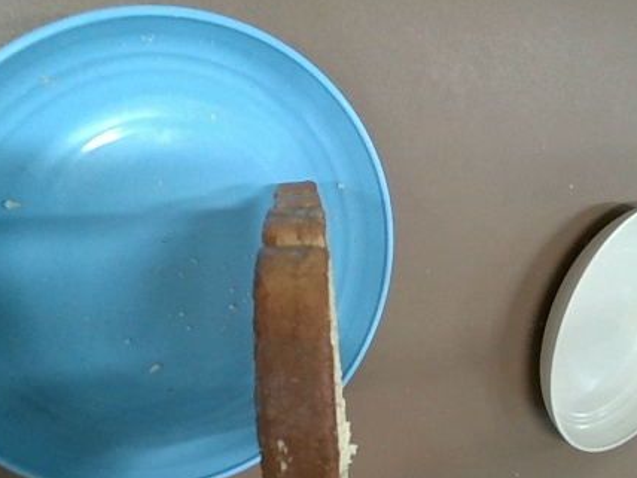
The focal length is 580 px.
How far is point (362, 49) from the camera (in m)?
0.278
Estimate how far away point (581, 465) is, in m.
0.500
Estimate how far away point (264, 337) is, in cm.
13.0
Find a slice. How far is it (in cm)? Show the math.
Location: (299, 380)
Opposite edges: (255, 356), (337, 350)
Apparent size = √((337 - 255)² + (356 - 350)²) = 82 px
Physical size ≈ 1.8 cm
Depth = focal length × physical size / apparent size = 580 × 1.8 / 82 = 12.7 cm
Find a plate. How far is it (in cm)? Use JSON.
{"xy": [45, 276], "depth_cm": 22.2}
